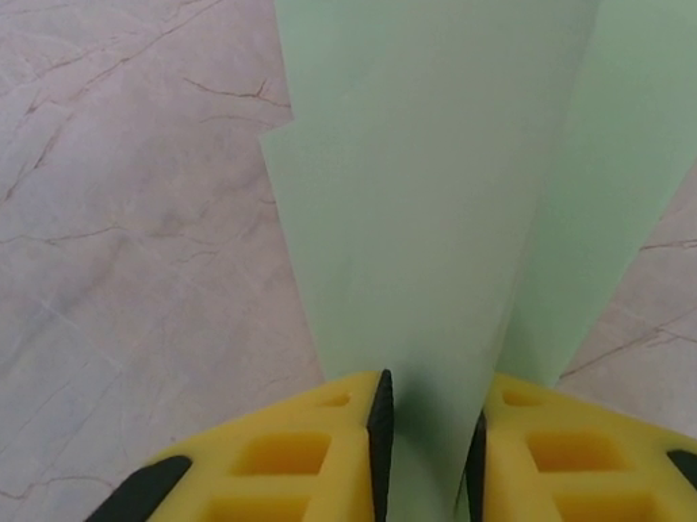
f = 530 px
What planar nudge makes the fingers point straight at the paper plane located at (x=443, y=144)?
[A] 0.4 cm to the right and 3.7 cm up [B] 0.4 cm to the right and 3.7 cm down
A
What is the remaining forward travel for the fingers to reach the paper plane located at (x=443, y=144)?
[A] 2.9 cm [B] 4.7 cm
A
